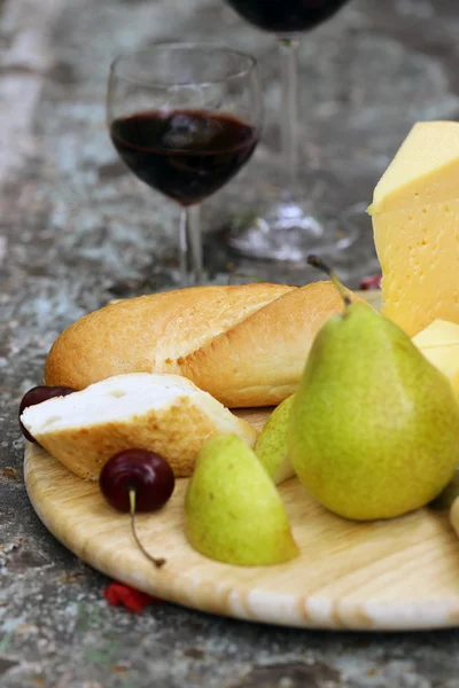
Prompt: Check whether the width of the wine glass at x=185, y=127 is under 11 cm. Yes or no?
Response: Yes

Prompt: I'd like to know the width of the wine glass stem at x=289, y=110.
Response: 1.0 cm

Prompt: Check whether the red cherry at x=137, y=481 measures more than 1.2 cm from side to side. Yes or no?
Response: Yes

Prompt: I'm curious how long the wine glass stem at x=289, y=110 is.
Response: 9.2 cm

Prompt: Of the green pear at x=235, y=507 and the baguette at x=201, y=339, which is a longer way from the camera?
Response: The baguette

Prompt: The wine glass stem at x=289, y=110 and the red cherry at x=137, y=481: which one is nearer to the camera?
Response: The red cherry

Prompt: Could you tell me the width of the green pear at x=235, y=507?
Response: 3.5 cm

